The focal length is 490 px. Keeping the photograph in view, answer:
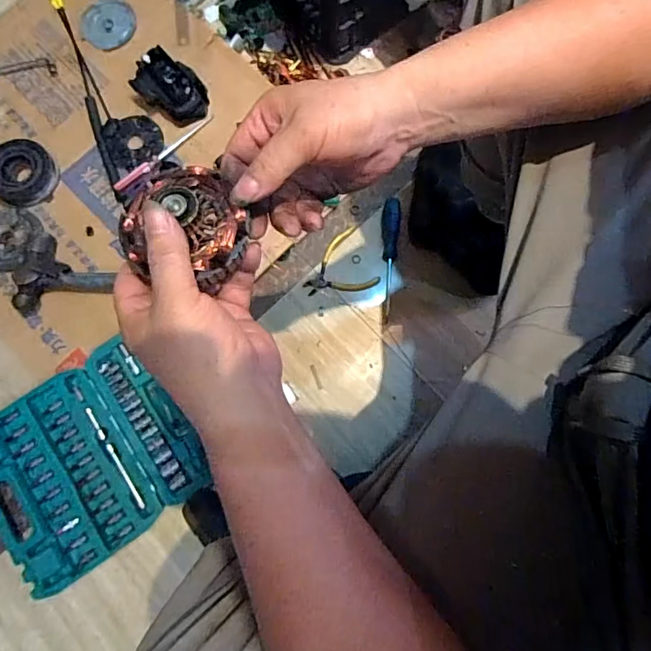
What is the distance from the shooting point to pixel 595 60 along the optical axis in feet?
0.95

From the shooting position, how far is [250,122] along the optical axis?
307mm

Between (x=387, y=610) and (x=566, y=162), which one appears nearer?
(x=387, y=610)

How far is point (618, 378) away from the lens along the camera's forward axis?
32.1 centimetres

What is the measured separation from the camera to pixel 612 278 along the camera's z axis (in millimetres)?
380

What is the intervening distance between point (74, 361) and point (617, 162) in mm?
747

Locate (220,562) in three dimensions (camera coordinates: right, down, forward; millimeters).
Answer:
(-75, 167, 375)

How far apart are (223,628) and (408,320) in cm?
53.1

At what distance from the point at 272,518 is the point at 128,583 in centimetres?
61.4

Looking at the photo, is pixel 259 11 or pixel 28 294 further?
pixel 259 11

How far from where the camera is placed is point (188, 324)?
0.25 metres

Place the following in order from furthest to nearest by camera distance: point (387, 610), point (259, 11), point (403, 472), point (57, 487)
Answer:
point (259, 11) → point (57, 487) → point (403, 472) → point (387, 610)

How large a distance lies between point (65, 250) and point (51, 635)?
55.6 centimetres

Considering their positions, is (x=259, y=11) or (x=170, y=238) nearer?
(x=170, y=238)

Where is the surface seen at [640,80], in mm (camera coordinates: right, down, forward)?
(207, -162, 301)

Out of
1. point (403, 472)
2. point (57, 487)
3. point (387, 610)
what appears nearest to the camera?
point (387, 610)

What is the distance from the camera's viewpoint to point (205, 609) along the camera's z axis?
0.32m

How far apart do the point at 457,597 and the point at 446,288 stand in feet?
1.66

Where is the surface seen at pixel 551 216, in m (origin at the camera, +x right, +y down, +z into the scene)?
(0.187, -0.091, 0.391)

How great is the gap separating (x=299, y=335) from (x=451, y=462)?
42.6 centimetres

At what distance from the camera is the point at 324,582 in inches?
9.72

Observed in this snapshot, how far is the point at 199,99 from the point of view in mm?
771

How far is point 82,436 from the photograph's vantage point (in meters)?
0.74
